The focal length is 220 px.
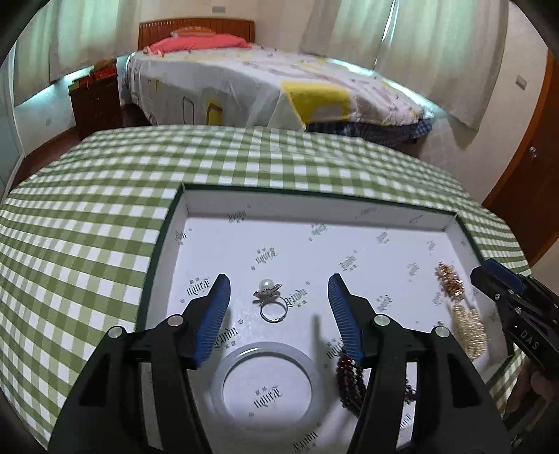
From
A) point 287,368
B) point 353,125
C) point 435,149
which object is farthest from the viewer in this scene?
point 435,149

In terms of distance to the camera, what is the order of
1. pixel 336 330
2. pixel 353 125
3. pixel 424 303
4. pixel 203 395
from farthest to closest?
pixel 353 125 → pixel 424 303 → pixel 336 330 → pixel 203 395

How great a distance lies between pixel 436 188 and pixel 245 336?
1.396 feet

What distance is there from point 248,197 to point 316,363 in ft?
0.46

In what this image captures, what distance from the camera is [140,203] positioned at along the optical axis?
189 mm

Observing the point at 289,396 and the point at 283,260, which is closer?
the point at 289,396

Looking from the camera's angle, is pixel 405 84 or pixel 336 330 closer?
pixel 336 330

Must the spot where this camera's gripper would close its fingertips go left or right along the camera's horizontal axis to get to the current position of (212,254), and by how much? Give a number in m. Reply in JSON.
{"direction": "left", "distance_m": 0.054}

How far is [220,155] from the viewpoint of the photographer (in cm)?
25.9

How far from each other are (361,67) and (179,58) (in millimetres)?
1328

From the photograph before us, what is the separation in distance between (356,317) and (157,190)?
220 mm

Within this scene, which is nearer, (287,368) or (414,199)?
(287,368)

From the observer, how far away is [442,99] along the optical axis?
0.96m

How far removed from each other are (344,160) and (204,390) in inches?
13.53

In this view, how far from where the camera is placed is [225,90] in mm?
430

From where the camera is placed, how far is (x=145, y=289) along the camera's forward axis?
0.343 feet

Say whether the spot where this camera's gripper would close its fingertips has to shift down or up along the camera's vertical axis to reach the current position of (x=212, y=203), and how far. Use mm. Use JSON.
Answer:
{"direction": "up", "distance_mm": 54}

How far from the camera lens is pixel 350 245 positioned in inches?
7.64

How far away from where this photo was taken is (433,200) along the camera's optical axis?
0.913 feet

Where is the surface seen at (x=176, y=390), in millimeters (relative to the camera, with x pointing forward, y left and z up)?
(42, 29, -47)

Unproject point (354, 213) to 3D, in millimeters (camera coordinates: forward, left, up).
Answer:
(203, -73, 12)

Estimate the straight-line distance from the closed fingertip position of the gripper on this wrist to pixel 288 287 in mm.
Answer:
30

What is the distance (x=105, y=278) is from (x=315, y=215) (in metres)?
0.20

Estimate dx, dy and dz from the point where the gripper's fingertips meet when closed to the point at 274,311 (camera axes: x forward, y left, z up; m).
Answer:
(0.013, 0.004, -0.025)

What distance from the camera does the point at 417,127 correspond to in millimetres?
1035

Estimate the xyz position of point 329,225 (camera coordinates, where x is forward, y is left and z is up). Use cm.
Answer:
(20.5, -4.8, 0.0)

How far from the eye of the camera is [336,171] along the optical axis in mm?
260
